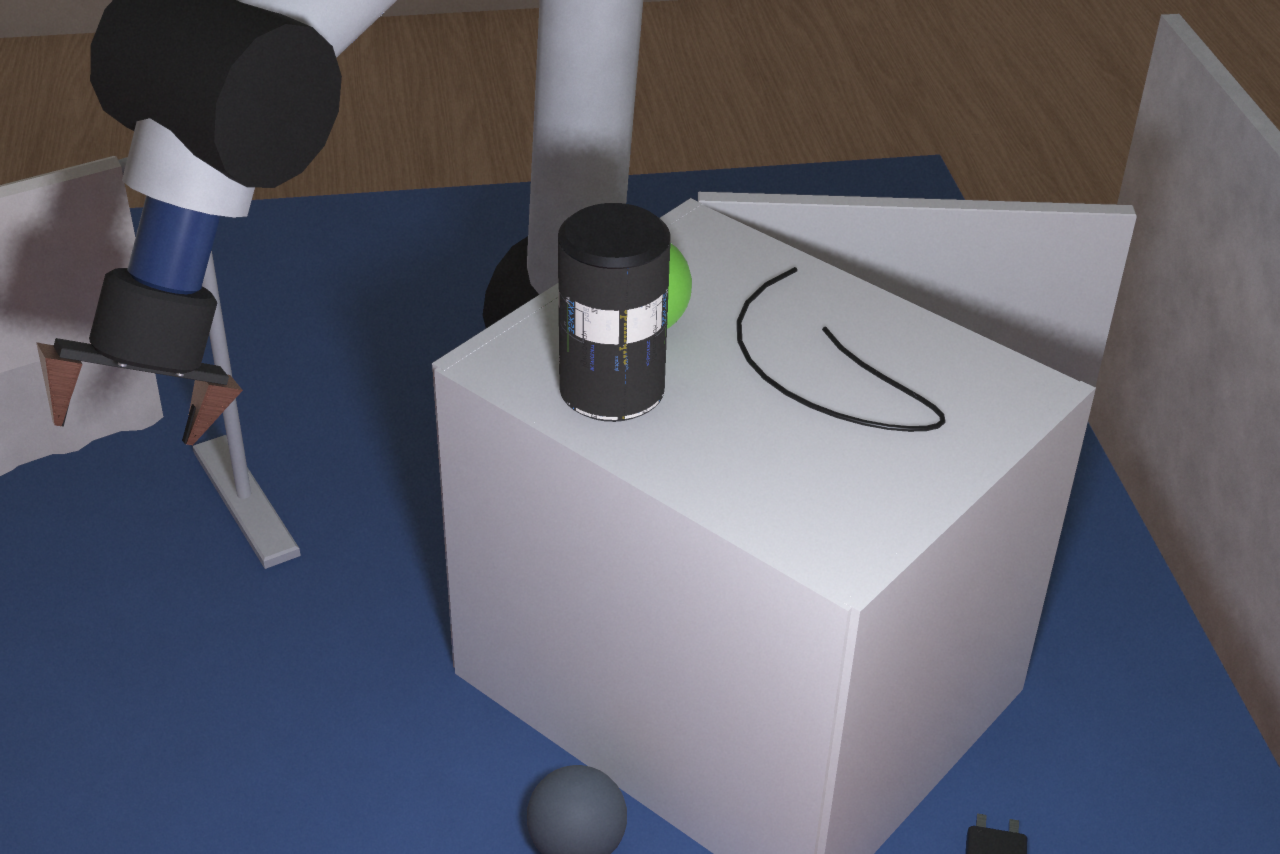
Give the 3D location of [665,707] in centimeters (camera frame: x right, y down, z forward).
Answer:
(1.6, 18.1, 112.6)

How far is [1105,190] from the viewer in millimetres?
3433

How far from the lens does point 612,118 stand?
4.134 feet

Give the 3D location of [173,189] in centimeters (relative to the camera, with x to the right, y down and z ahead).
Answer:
(-25.9, -13.2, 96.9)

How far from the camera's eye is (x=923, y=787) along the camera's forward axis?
3.946ft

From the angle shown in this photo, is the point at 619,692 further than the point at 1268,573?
No

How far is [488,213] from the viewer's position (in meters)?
1.772

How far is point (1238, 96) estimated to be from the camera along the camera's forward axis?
1696 mm

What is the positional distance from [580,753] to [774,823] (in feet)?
0.581

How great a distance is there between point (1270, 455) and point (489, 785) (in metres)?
0.875

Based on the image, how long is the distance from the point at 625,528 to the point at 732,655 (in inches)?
3.93

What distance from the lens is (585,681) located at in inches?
46.32

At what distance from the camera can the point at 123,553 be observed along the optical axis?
1.385 metres

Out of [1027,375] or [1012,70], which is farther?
[1012,70]

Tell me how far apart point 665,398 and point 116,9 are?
1.294ft

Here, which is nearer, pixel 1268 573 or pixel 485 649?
pixel 485 649

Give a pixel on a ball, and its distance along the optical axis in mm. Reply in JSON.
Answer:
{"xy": [577, 812], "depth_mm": 1125}

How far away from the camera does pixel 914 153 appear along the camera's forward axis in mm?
3525
